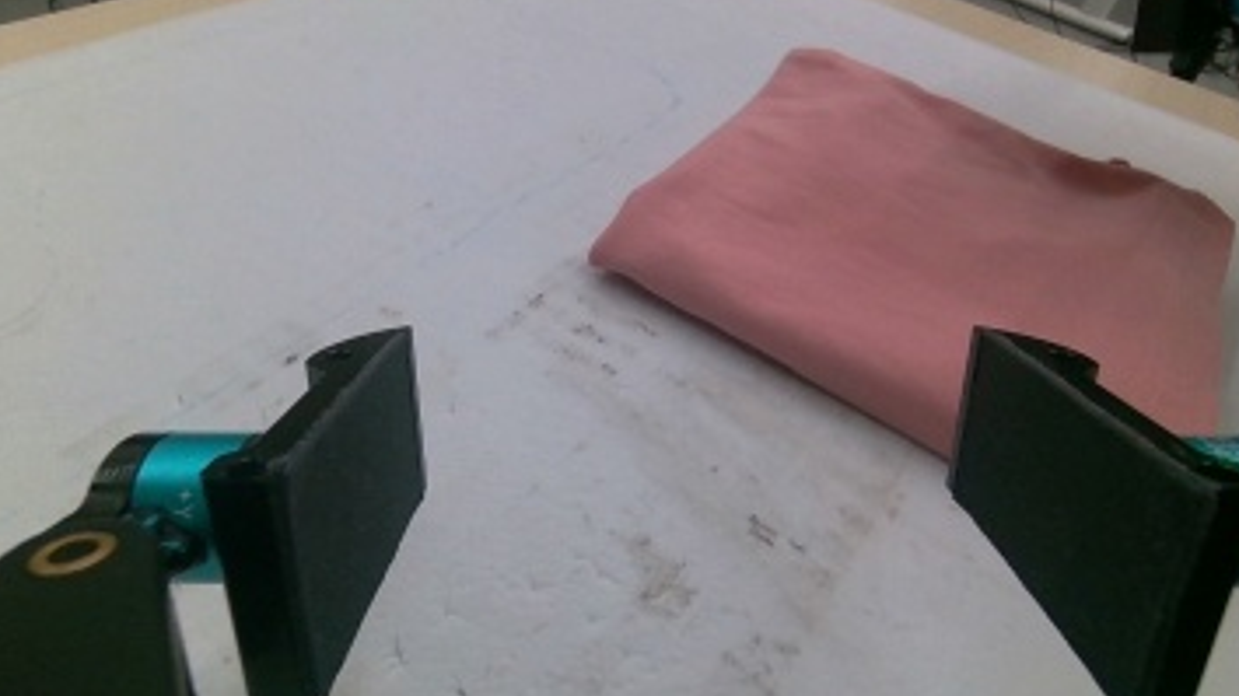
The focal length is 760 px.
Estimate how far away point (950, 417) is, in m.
0.217
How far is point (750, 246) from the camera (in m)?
0.255
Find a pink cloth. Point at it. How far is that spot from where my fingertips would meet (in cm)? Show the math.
Where the fingertips would meet: at (684, 417), depth ≈ 11.4 cm
Pink cloth: at (869, 222), depth ≈ 26.9 cm
Ahead = object depth − fingertip depth = 26.9 − 11.4 = 15.5 cm
Right of the fingertips ≈ 7.9 cm
Down from the fingertips ≈ -5.9 cm
Total distance = √(ahead² + right² + down²) = √(15.5² + 7.9² + (-5.9)²) = 18.4 cm
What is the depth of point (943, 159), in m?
0.294
